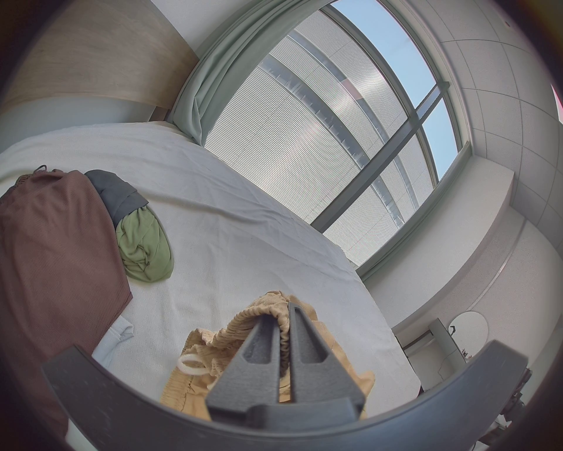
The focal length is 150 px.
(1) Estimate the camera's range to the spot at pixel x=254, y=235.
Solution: The estimated depth of the spot at pixel x=254, y=235 from the camera is 55.1 cm.
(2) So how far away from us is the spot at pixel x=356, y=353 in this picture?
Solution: Seen from the camera, the spot at pixel x=356, y=353 lies at a depth of 38.1 cm.
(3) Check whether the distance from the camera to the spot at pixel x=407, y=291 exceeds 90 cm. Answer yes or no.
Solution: yes
